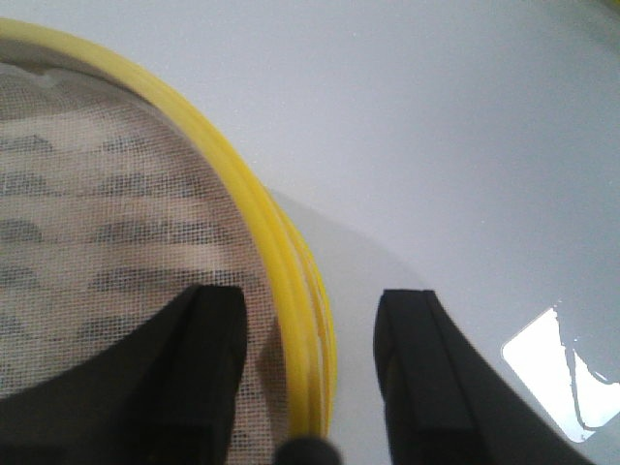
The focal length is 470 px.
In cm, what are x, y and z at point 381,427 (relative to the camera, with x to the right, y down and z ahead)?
(3.2, 10.0, 22.0)

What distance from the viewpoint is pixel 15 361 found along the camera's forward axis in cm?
14.8

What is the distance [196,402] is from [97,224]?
0.10m

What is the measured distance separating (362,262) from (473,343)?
0.06 meters

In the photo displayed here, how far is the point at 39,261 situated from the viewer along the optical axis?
0.507 ft

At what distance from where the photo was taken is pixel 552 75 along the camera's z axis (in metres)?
0.25

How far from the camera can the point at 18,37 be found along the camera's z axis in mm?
133

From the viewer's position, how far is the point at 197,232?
5.95 inches

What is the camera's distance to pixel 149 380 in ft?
0.25

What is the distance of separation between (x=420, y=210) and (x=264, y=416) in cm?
13.4

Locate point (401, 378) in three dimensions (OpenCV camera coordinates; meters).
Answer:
(0.016, 0.030, 0.085)

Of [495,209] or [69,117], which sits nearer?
[69,117]

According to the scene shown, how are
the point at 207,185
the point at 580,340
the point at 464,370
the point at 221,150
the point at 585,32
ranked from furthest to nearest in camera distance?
the point at 585,32 → the point at 580,340 → the point at 207,185 → the point at 221,150 → the point at 464,370

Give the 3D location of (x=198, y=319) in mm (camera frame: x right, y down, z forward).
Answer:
(-23, 22, 99)

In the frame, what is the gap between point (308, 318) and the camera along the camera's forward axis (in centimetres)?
10.3

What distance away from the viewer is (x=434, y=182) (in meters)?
0.24

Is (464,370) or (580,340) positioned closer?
(464,370)

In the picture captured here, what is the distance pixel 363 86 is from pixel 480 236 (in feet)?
0.32

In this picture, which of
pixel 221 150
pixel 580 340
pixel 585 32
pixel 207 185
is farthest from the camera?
pixel 585 32

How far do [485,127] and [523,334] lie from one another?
4.06 inches

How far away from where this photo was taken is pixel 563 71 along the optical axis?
0.812 ft

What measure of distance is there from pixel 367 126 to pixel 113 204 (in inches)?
5.48
